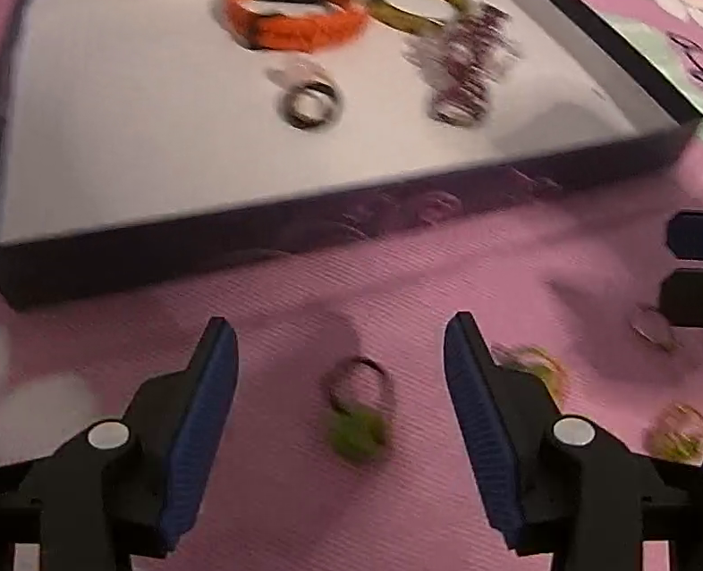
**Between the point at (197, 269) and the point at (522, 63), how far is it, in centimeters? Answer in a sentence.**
The 3D distance between the point at (522, 63) and the point at (197, 269) comes to 20.5 cm.

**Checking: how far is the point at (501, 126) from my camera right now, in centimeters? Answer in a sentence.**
The image puts the point at (501, 126) at a depth of 23.0 cm.

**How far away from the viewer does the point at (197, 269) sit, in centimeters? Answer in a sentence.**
From the viewpoint of this photo, the point at (197, 269) is 16.0 cm away.

